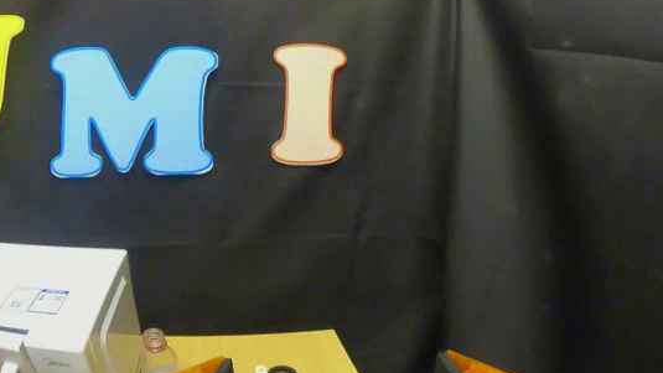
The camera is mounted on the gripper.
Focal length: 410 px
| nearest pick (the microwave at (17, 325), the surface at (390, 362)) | The microwave at (17, 325) |
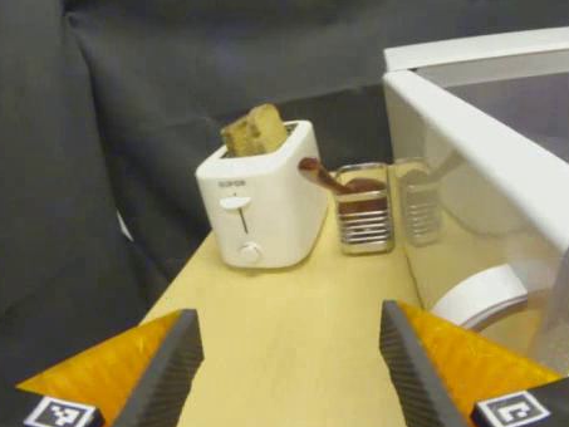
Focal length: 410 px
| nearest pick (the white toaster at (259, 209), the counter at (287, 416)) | The counter |
